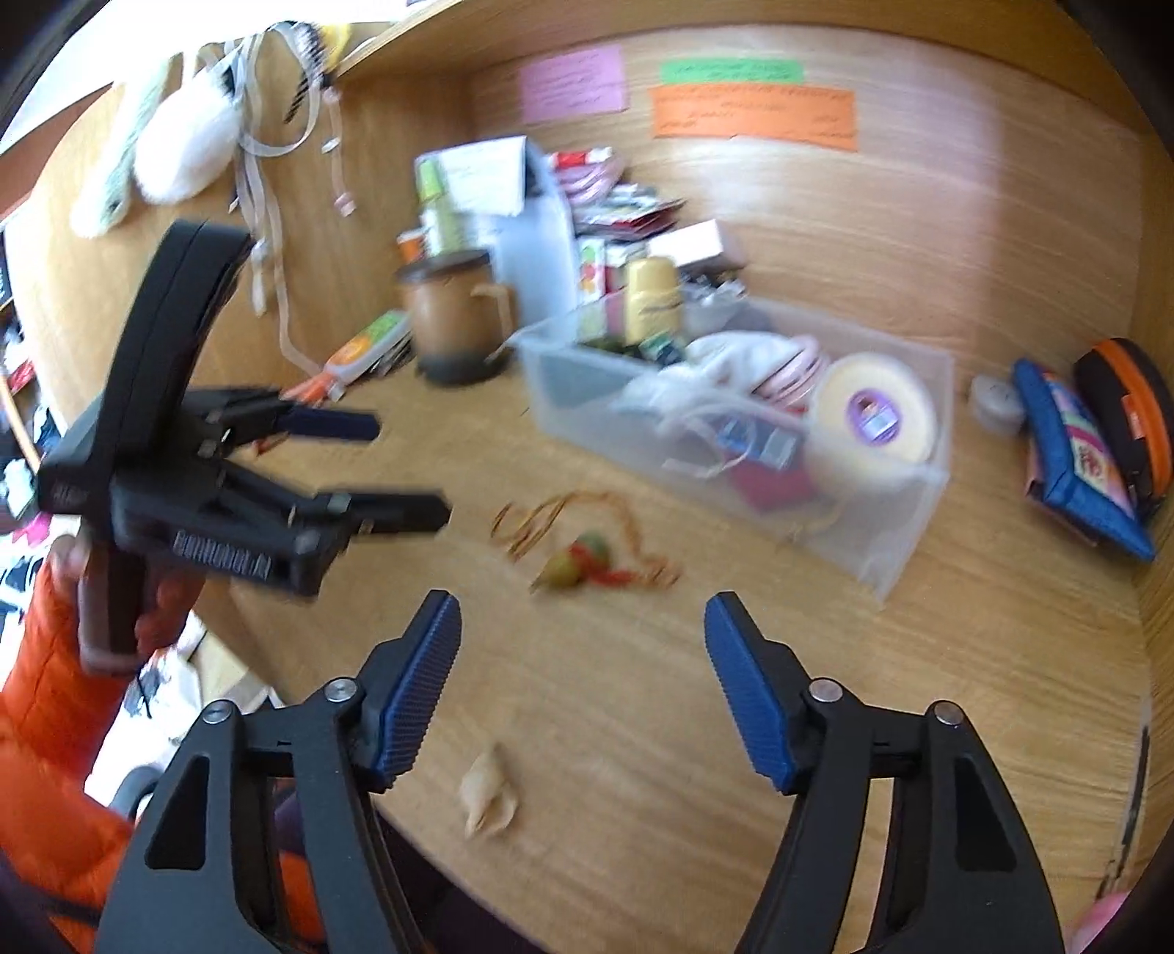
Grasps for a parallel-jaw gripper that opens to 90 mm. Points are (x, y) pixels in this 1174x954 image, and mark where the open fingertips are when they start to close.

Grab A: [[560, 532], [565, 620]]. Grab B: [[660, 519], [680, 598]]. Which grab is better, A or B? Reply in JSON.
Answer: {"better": "A", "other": "misses"}

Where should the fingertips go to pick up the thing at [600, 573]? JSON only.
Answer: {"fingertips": [[575, 531], [586, 612]]}

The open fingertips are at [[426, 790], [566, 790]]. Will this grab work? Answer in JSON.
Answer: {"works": true}

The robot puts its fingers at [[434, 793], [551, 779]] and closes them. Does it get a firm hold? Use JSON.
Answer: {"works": true}

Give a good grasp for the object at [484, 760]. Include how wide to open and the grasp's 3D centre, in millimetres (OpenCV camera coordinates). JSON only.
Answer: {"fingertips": [[444, 798], [542, 785]], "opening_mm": 38, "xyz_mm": [-32, 112, 137]}

